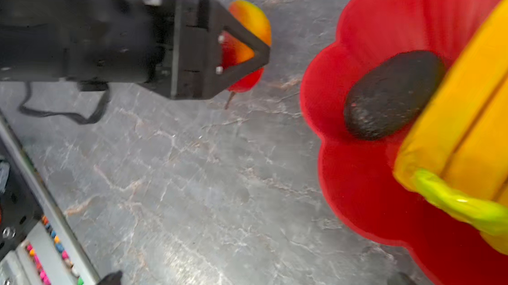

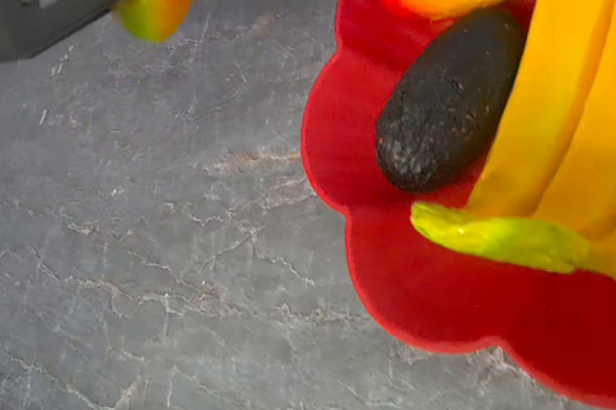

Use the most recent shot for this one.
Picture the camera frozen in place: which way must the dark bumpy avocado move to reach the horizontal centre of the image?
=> left
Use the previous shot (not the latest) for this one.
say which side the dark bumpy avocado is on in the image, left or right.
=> right
